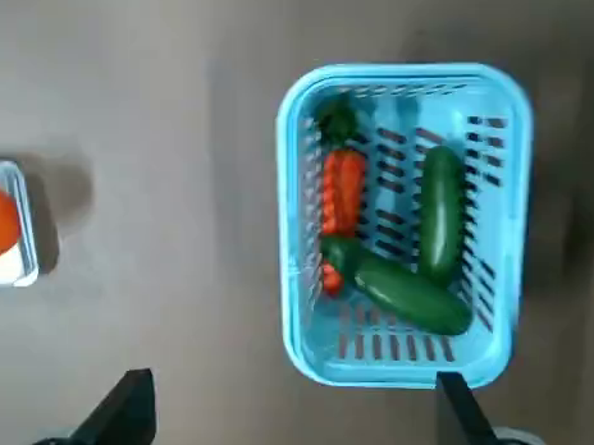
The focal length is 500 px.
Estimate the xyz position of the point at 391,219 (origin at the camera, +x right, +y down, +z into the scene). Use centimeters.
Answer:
(10.6, -0.4, 55.4)

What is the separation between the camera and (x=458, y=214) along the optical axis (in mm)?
504

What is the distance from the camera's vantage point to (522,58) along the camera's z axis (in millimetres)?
496

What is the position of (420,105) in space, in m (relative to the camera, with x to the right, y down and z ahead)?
(0.132, -0.125, 0.519)

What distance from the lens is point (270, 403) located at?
62.9 centimetres

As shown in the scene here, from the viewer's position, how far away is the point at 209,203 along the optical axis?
57.6 centimetres

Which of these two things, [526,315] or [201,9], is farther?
[526,315]

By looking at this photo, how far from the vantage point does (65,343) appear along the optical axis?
2.110 feet

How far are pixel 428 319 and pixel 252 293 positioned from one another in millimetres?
213

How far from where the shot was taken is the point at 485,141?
44.7 cm

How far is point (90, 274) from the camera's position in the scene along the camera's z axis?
61.6 centimetres

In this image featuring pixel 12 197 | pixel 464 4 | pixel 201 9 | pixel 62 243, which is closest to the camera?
pixel 464 4

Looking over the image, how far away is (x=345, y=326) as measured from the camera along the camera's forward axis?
20.36 inches

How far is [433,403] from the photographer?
0.603 m

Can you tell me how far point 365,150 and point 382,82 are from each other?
0.156 m

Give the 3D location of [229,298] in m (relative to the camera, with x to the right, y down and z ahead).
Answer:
(-0.079, 0.091, 0.601)

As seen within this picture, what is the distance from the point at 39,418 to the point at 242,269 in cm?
35.1

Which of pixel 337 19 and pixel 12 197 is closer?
pixel 337 19

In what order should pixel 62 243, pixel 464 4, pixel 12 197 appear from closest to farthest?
pixel 464 4 → pixel 12 197 → pixel 62 243

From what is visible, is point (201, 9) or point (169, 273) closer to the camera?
point (201, 9)

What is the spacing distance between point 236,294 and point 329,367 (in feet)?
0.615

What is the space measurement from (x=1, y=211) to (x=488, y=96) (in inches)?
19.40

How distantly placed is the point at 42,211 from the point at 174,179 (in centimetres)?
16.9
